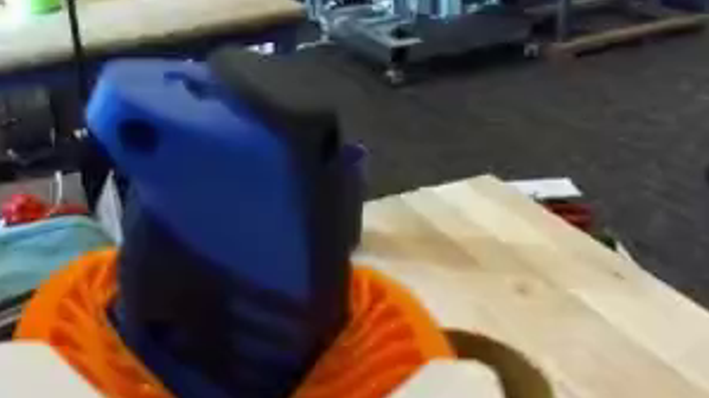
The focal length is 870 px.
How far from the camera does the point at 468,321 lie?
33.18 inches

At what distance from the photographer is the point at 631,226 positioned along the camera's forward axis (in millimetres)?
2634

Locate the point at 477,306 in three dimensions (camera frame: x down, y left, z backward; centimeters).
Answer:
(10.4, -11.5, -86.4)

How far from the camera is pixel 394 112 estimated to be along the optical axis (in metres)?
3.48

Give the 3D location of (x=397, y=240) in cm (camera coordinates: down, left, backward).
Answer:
(4.6, -4.5, -98.8)

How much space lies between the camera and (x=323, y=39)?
4220 millimetres

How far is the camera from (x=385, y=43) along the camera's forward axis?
377.3 cm

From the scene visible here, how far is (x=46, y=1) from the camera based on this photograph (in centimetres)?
225.6

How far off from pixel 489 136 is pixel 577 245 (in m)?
2.31

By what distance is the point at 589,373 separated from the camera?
77.4cm

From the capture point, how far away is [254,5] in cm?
223.5

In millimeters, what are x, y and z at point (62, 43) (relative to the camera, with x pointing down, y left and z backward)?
(-375, 697, -2005)

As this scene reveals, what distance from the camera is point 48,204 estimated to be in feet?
3.96
